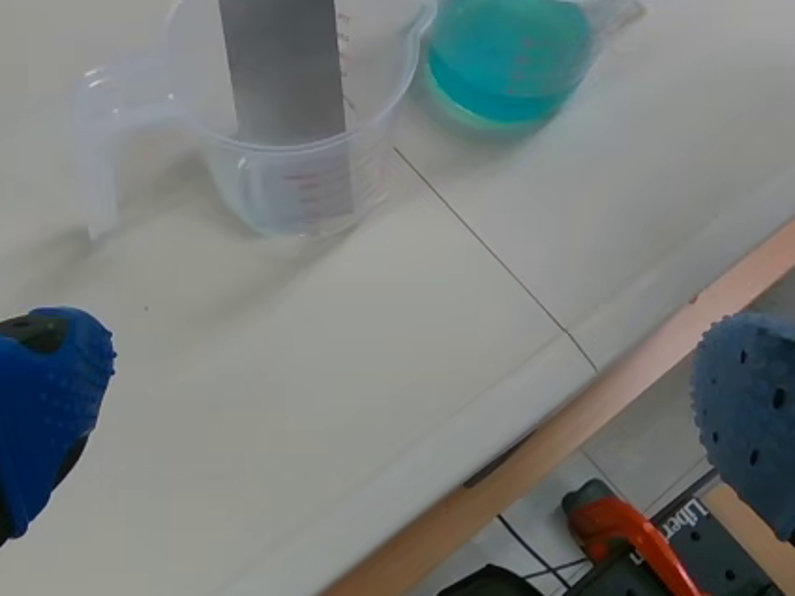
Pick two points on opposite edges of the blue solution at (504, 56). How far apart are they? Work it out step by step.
Actual size ≈ 7.0 cm
Opposite edges: (434, 36), (580, 78)
Size in pixels = √((580 − 434)² + (78 − 36)²) = 152 px
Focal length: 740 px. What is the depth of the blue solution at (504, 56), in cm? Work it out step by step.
Depth = focal length × actual size ÷ size in pixels = 740 × 7.0 ÷ 152 = 34.1 cm
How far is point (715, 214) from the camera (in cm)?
33.8
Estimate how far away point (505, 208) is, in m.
0.33
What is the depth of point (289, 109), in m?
0.30
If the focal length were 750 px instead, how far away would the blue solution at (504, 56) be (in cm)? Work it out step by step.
Depth = focal length × actual size ÷ size in pixels = 750 × 7.0 ÷ 152 = 34.5 cm
